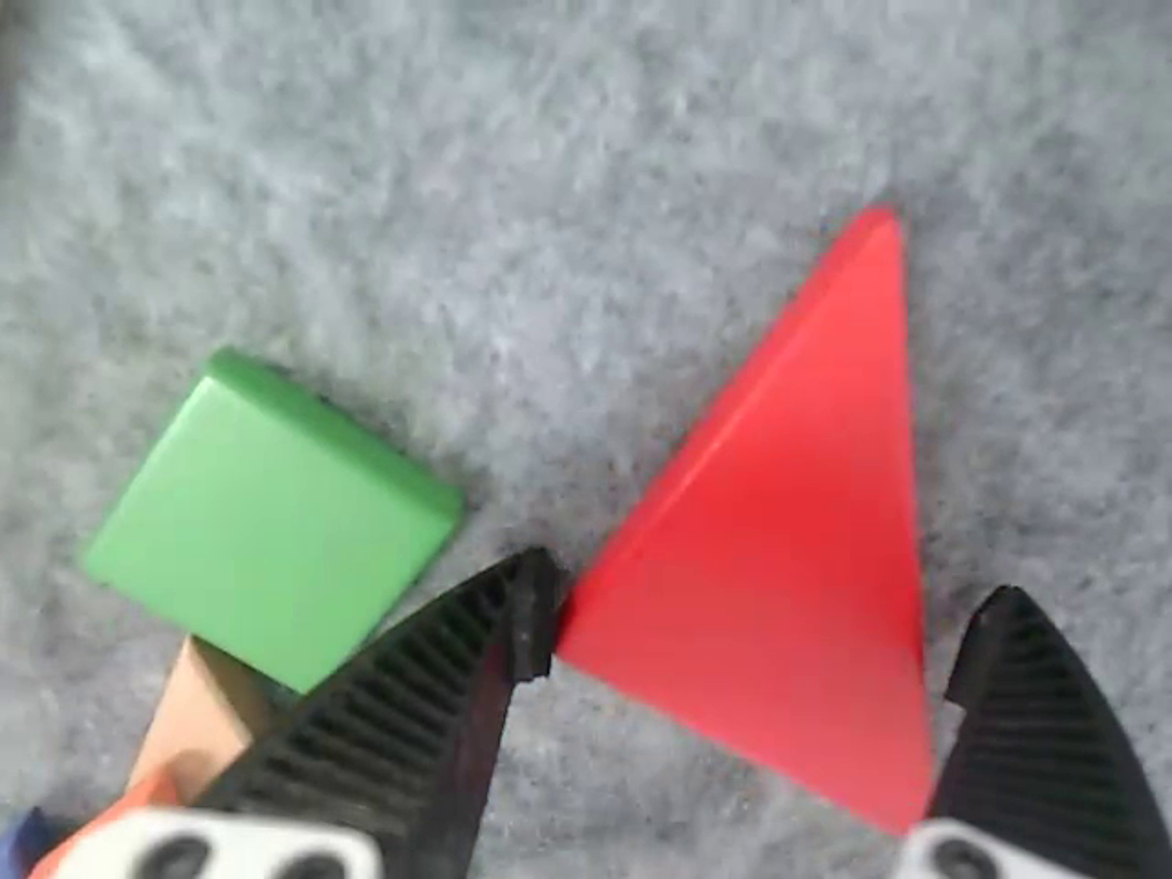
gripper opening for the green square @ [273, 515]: 3.5 centimeters
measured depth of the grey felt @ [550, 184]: 9.5 centimeters
